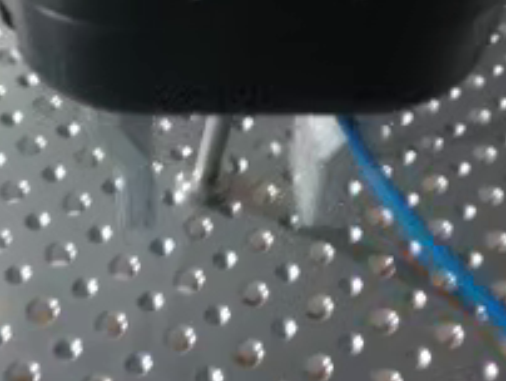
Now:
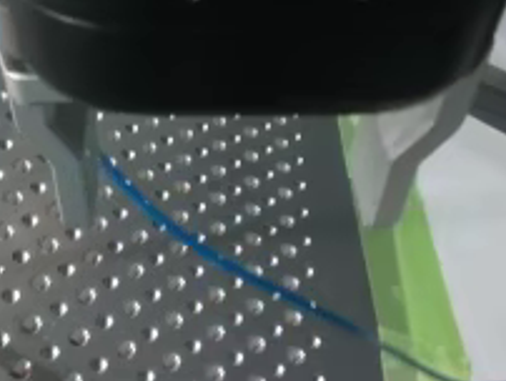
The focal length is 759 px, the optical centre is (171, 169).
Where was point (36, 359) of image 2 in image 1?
[396, 255]
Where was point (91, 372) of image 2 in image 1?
[463, 267]
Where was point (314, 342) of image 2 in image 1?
out of view
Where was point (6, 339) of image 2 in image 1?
[357, 234]
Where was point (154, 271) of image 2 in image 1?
out of view
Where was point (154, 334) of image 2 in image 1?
out of view
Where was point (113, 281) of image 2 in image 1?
[462, 167]
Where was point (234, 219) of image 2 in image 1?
out of view
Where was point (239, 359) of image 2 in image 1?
out of view
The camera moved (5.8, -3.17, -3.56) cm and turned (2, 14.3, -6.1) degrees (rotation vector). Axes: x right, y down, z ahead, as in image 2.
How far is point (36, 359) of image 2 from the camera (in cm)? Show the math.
In image 1: (396, 255)
Lens distortion: small
With the camera's turn undone = (396, 255) rotated by (-2, -14.3, 6.1) degrees = (190, 291)
Parallax in x = 190 - 36 = 154 px
Pixels from centre = 190 - 171 = 19 px
Depth = (focal length × move right - pixels from centre × move ahead) / parallax = (759 × 5.8 - 19 × (-3.56)) / 154 = (4402.2 - (-67.64)) / 154 = 4469.84 / 154 = 29.0 cm
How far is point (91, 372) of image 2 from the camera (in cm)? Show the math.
In image 1: (463, 267)
Lens distortion: small
With the camera's turn undone = (463, 267) rotated by (-2, -14.3, 6.1) degrees = (250, 307)
Parallax in x = 250 - 91 = 159 px
Pixels from centre = 250 - 171 = 79 px
Depth = (focal length × move right - pixels from centre × move ahead) / parallax = (759 × 5.8 - 79 × (-3.56)) / 159 = (4402.2 - (-281.24)) / 159 = 4683.44 / 159 = 29.5 cm
